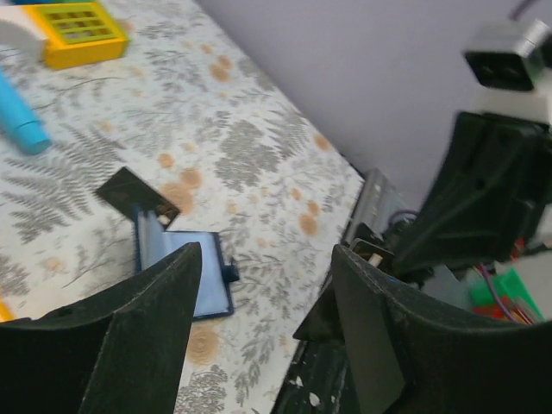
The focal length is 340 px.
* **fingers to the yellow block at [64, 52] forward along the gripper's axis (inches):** 11.9
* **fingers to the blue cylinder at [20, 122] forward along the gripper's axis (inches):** 7.3
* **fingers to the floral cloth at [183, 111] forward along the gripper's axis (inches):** 13.5
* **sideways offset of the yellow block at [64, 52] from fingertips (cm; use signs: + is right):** -23.5
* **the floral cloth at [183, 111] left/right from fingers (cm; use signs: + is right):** -12.5
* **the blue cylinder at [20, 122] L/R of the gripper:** left
